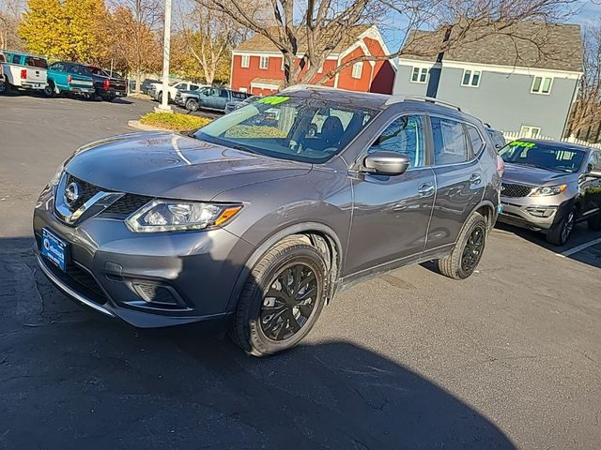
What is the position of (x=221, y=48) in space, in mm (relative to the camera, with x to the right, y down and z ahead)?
(-7507, -16746, 46469)

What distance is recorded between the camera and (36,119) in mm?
14328

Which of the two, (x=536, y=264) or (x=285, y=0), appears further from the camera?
(x=285, y=0)

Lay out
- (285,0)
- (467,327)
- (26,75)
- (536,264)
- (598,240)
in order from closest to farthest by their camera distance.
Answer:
(467,327)
(536,264)
(598,240)
(285,0)
(26,75)

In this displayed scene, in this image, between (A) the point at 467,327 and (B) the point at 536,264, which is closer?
(A) the point at 467,327

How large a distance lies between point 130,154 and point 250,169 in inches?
32.6

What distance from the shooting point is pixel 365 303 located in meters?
4.54

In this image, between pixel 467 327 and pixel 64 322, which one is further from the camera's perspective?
pixel 467 327

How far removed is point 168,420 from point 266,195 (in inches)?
54.3

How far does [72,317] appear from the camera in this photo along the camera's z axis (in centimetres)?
347

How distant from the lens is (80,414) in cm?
256

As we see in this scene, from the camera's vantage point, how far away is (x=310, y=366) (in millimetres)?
3334

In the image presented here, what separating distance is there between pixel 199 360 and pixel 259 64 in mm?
46098

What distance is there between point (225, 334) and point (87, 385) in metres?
0.89

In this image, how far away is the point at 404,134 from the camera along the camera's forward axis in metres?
4.25

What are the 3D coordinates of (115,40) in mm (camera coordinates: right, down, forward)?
(-14548, -14474, 38531)

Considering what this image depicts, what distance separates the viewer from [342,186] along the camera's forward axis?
351 centimetres

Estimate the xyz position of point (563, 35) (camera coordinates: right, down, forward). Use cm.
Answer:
(1818, -1313, 3391)

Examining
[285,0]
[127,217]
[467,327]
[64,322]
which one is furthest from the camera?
[285,0]

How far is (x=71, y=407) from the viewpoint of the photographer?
2605 millimetres

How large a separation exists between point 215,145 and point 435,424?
8.21 feet

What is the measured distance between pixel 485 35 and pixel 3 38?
57.1 meters

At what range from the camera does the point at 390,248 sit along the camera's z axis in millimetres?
4145
